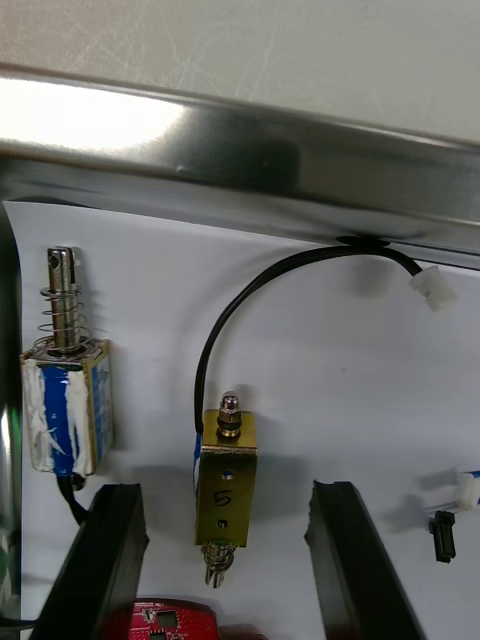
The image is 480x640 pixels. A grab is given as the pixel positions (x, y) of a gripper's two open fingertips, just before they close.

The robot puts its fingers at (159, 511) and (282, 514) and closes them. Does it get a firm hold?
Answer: Yes

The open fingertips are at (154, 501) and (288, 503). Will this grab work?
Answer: Yes

